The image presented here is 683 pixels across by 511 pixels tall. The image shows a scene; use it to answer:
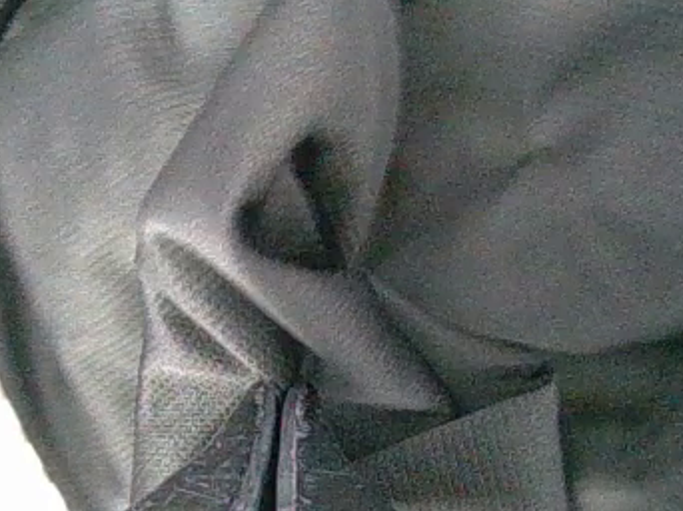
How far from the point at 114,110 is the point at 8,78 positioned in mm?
26

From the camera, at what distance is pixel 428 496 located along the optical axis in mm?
130

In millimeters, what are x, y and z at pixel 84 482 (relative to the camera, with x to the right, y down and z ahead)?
(-55, 49, 164)

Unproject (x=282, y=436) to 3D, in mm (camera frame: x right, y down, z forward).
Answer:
(-9, 26, 113)

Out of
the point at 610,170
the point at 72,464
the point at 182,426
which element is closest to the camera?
the point at 610,170

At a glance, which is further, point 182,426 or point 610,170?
point 182,426

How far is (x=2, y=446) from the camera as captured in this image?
0.17 m

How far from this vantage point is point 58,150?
0.14 m

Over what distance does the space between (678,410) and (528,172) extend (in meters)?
0.04

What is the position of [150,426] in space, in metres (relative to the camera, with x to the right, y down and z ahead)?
(-0.035, 0.031, 0.141)

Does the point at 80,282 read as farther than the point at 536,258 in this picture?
Yes

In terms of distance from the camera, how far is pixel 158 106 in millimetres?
132

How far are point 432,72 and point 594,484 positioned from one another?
71 millimetres

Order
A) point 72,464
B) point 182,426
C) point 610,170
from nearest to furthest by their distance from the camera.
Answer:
point 610,170
point 182,426
point 72,464

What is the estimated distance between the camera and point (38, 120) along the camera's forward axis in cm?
14.3

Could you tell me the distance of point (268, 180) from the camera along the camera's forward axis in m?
0.12

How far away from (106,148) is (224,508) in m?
0.08

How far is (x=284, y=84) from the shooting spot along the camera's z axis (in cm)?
11.7

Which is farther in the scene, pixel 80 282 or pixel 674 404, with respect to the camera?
pixel 80 282

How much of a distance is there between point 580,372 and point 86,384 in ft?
0.30

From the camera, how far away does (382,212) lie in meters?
0.13

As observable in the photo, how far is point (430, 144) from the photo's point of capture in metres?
0.13
